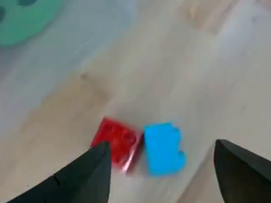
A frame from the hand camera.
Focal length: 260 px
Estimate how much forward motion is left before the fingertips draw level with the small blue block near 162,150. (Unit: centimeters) 5.7 cm ahead.
